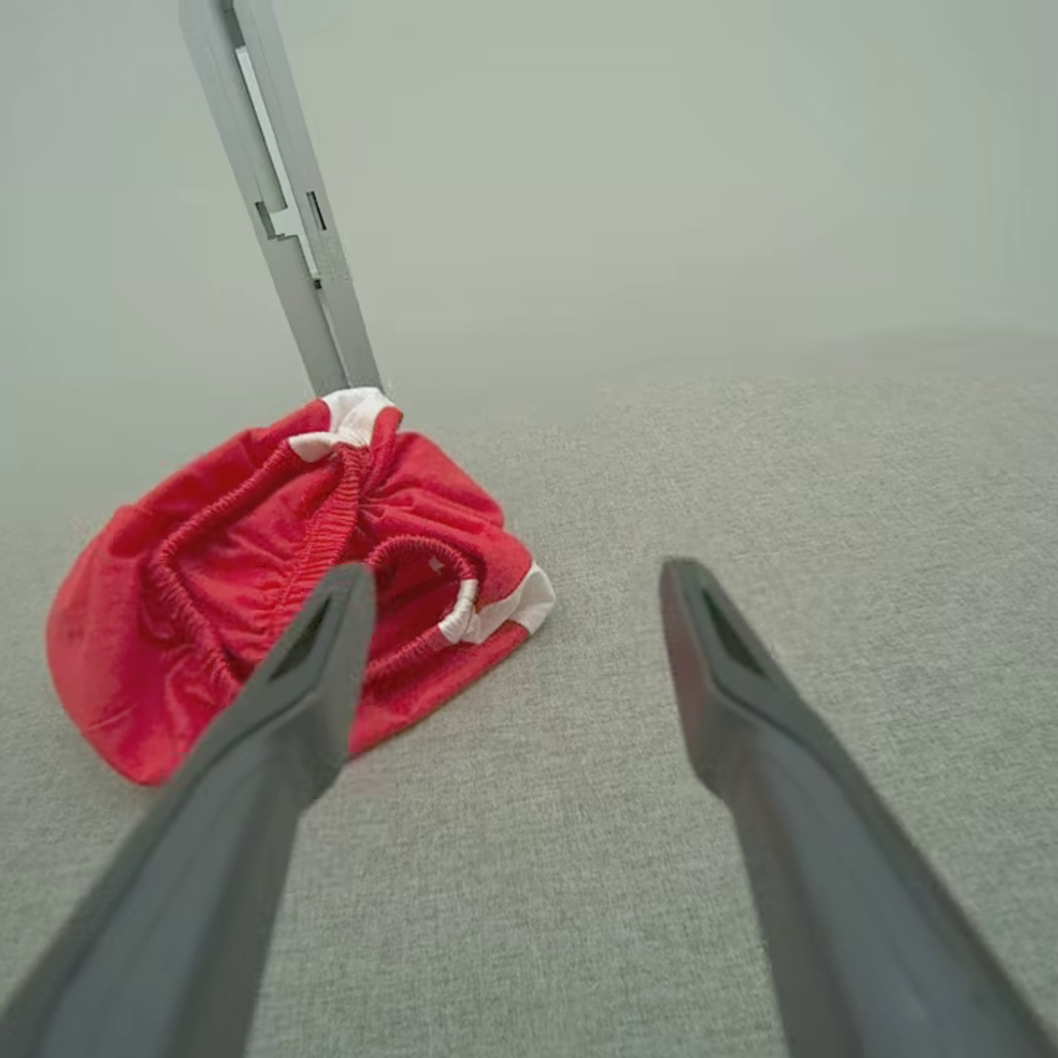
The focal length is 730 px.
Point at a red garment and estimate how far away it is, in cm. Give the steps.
Position in the image: (329, 490)
Edge pixels: (85, 734), (474, 483)
Apparent size = sqrt((474 - 85)^2 + (734 - 483)^2) = 463 px
True size: about 16.3 cm
Distance = focal length * true size / apparent size = 730 * 16.3 / 463 = 25.7 cm
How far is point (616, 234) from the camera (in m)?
0.72
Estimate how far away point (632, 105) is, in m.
0.67
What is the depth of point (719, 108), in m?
0.67
